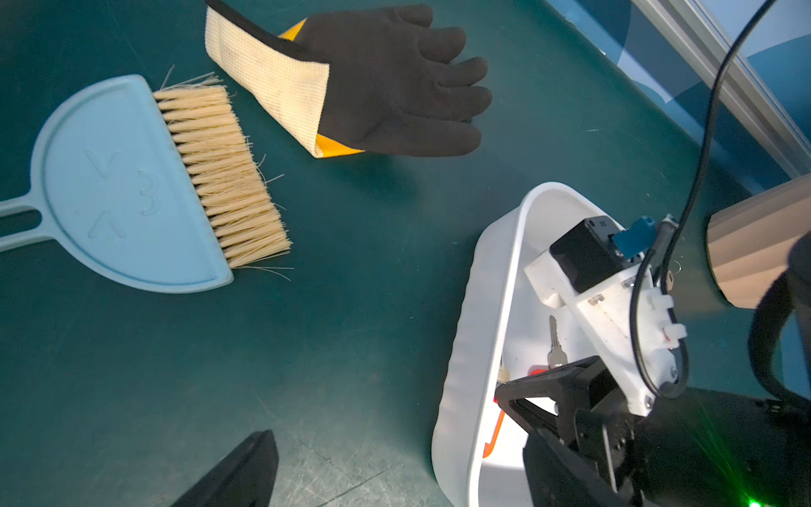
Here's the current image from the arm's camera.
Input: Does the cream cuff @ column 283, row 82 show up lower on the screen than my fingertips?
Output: No.
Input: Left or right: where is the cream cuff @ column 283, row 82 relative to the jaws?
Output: Left.
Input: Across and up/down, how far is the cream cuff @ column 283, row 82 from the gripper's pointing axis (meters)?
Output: The gripper should go 0.073 meters left and 0.106 meters up.
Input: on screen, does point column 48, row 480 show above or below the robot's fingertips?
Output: Point column 48, row 480 appears below the robot's fingertips in the image.
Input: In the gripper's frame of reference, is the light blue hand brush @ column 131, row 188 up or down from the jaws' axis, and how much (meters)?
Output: Move 0.055 meters up.
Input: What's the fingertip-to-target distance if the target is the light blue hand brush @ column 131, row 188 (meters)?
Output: The gap is 0.183 meters.
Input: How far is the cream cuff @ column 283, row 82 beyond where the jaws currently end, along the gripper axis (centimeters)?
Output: About 14.4 centimeters, forward only.
